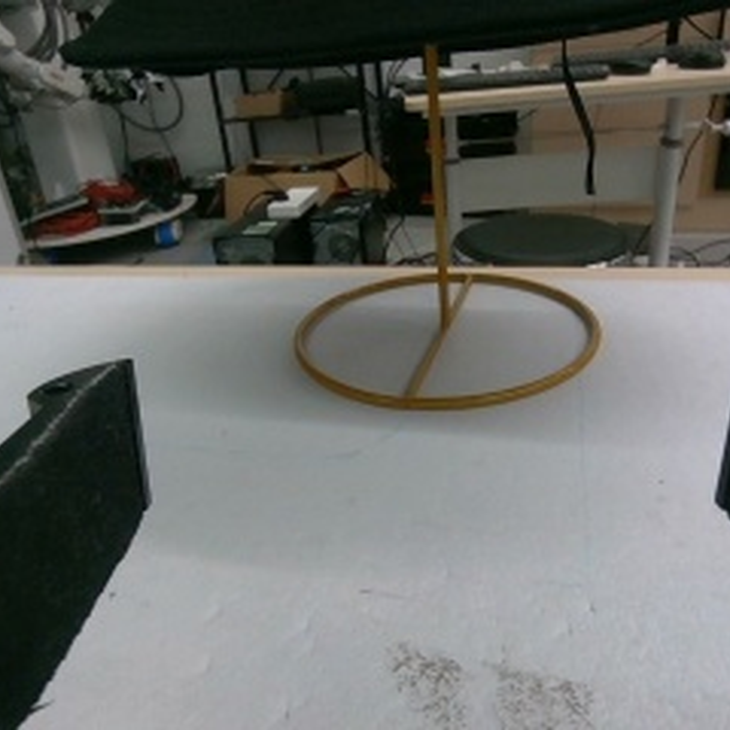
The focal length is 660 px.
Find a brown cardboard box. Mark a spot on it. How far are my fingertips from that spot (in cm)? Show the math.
Where the fingertips would meet: pixel (414, 402), depth ≈ 11.2 cm
Brown cardboard box: pixel (287, 171), depth ≈ 272.5 cm
Forward = object depth - fingertip depth = 272.5 - 11.2 = 261.3 cm
Right of the fingertips ≈ -31.4 cm
Down from the fingertips ≈ -79.8 cm
Straight-line distance = √(forward² + right² + down²) = √(261.3² + (-31.4)² + (-79.8)²) = 275.0 cm
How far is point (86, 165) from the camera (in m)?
2.847
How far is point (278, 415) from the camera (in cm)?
29.4
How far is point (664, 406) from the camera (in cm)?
27.2
